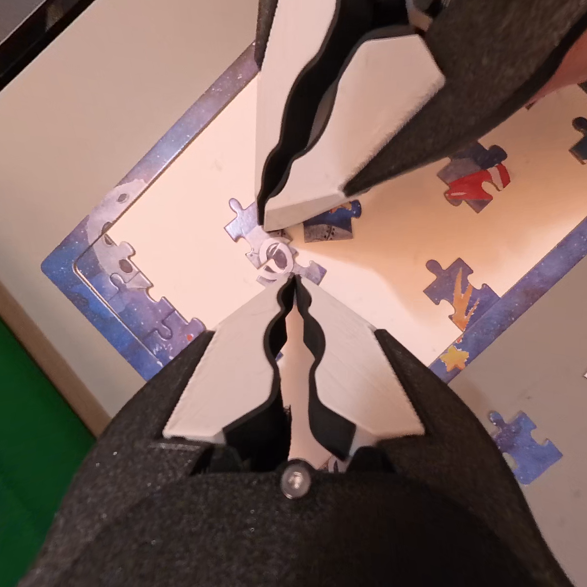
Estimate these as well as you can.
[request] Work out how far point (366, 388) is from the camera's viewpoint. Give it in inches. Format: JSON
[reply] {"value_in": 2.9}
[request] Less than 9.9 in from the camera: is that where point (163, 113) is? Format: JSON
[reply] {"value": true}
[request] How far is point (40, 453) from where the picture was taken, in inches? Format: JSON
[reply] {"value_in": 5.2}
[request] Range to point (98, 37), in inches? Format: JSON
[reply] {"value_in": 6.8}
[request] Find the depth of point (330, 429). Give it in inches. Format: JSON
[reply] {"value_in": 2.8}
[request] Guess how far point (21, 572) is from the lens. Give it in inches. Format: JSON
[reply] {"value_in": 3.9}
[request] Find the depth of point (208, 335). Give it in inches. Format: JSON
[reply] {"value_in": 3.7}
[request] Could you work out the distance between point (98, 37) and point (330, 429), in inches? Format: JSON
[reply] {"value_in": 9.8}
